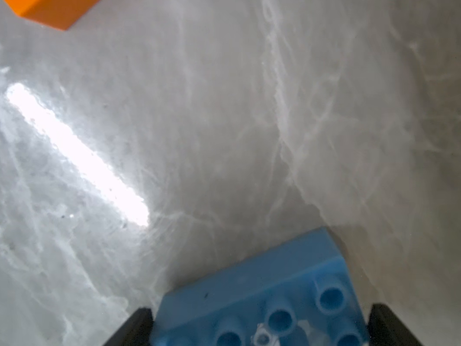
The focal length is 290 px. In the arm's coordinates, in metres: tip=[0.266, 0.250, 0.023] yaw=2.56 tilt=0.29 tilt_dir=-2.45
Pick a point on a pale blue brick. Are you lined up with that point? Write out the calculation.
Pale blue brick: at (259, 331)
Where the gripper would land: (256, 324)
Error right in the image ~ 0.001 m
Error up in the image ~ 0.003 m
Image right, in the arm's axes = (cos(yaw), sin(yaw)) = (cos(2.56), sin(2.56)) = (-0.836, 0.549)
Image up, in the arm's axes = (-sin(yaw), cos(yaw)) = (-0.549, -0.836)
Move = error right * image right + error up * image up = 0.001 * (-0.836, 0.549) + 0.003 * (-0.549, -0.836) = (-0.002, -0.002) m
New position = tip + move = (0.266, 0.250) + (-0.002, -0.002) = (0.264, 0.248) m
Length of the move = sqrt((-0.002)**2 + (-0.002)**2) = 0.003 m
Lined up (within 0.02 m)? 0.003 < 0.02, so yes
